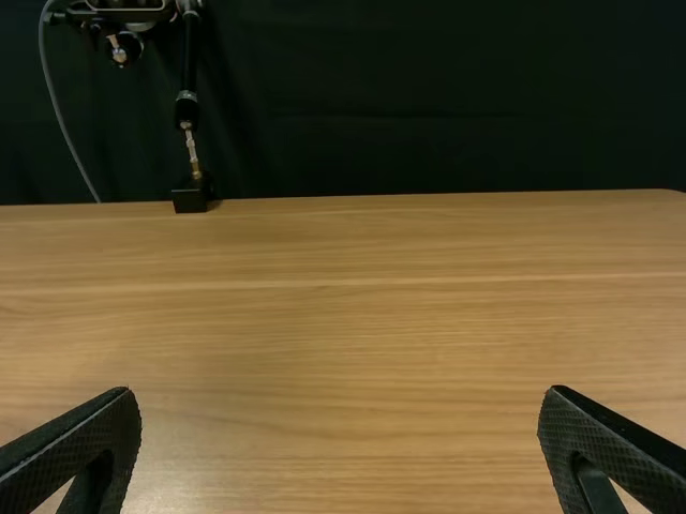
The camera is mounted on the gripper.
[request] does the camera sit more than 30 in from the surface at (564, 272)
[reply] no
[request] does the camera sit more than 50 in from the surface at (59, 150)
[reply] no
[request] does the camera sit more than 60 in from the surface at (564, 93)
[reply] no
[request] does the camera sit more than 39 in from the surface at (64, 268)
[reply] no
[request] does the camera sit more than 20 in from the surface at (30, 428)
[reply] no
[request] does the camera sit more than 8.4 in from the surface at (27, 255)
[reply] yes
